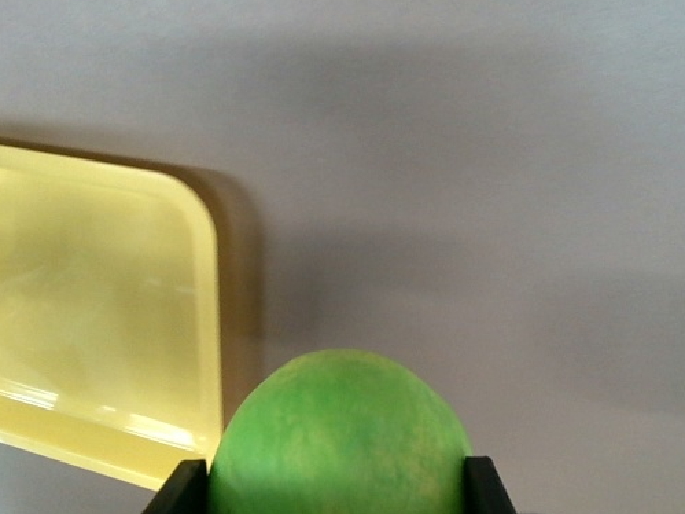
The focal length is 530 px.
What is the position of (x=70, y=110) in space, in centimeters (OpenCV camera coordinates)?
(-17.5, -9.4, 35.4)

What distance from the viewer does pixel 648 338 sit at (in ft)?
0.936

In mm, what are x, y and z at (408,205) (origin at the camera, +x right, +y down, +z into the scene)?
(38, -29, 303)

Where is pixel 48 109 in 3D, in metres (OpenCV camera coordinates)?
(-0.191, -0.096, 0.360)

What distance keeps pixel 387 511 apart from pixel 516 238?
7.78 inches

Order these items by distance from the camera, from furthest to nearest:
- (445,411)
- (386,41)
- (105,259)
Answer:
(105,259), (386,41), (445,411)

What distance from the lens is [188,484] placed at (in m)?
0.136

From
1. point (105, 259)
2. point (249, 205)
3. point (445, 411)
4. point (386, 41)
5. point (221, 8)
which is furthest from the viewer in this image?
point (105, 259)

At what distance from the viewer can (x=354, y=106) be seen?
0.293 meters

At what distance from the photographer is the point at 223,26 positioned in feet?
0.987

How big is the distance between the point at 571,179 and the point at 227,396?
0.939 ft

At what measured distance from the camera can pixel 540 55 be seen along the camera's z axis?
0.254 meters

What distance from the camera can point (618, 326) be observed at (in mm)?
288

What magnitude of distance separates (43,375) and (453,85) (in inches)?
16.09

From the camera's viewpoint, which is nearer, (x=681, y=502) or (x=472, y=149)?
(x=472, y=149)

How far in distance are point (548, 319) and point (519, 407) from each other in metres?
0.065

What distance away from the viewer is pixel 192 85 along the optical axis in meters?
0.320

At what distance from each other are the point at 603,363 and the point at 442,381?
9.8 cm

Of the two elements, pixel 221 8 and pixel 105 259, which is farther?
pixel 105 259

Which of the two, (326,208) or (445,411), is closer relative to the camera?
(445,411)

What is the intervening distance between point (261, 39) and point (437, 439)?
238mm

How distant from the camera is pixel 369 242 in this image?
0.319 m

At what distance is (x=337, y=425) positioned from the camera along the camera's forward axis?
0.453 feet
